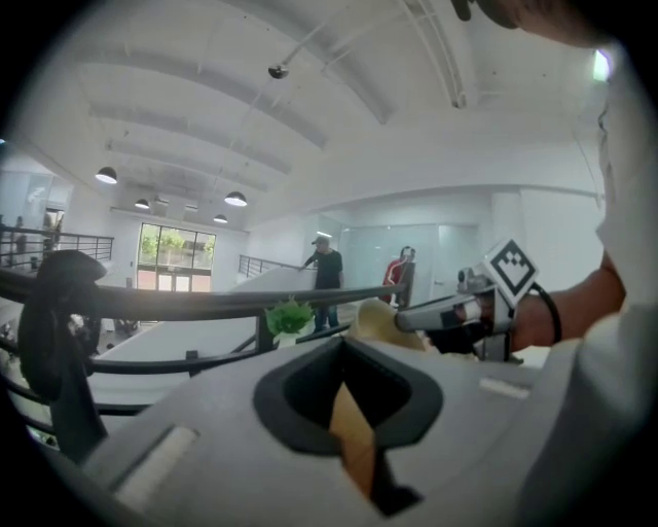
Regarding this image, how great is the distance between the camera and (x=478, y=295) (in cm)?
15.6

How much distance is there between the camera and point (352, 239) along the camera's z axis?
4955mm

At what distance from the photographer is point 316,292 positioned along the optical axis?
70.7cm

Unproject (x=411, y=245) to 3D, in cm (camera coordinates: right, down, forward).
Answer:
(187.0, -36.4, 374.0)

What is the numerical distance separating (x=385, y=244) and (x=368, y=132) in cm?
277.6

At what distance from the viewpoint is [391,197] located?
2093 mm

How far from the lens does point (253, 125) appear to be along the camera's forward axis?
8.003 feet

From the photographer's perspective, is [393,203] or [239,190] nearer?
[393,203]

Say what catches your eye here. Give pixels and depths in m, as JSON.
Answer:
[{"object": "pale bowl", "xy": [382, 321], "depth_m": 0.216}]

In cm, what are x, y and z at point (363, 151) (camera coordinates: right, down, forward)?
(43.7, -188.7, 237.9)

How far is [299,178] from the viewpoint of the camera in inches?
144.58

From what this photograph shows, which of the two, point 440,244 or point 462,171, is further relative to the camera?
point 440,244

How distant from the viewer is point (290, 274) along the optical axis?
2.346 m

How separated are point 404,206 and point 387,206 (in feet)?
1.698

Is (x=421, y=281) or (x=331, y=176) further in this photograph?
(x=421, y=281)

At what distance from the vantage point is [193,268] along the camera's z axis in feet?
16.339

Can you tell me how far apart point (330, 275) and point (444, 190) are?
205.4cm

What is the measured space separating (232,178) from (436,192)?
215.13 inches
